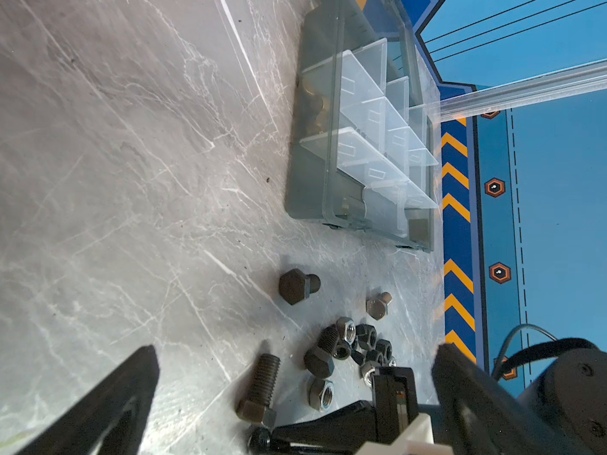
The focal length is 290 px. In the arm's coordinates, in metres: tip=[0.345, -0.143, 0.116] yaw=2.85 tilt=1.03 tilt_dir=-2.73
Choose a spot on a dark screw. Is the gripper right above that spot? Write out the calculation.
Dark screw: at (597, 430)
Spot straight below the gripper: (145, 313)
Error right in the picture ≈ 0.121 m
Error up in the picture ≈ -0.046 m
Picture right, in the arm's axes = (cos(yaw), sin(yaw)) = (cos(2.85), sin(2.85)) = (-0.958, 0.287)
Picture up, in the arm's axes = (-sin(yaw), cos(yaw)) = (-0.287, -0.958)
Move = error right × picture right + error up × picture up = 0.121 × (-0.958, 0.287) + (-0.046) × (-0.287, -0.958) = (-0.103, 0.079) m
Target = tip + move = (0.345, -0.143) + (-0.103, 0.079) = (0.242, -0.064) m
Length of the move = √((-0.103)² + 0.079²) = 0.130 m
Lined up (within 0.02 m)? 0.130 ≥ 0.02, so no
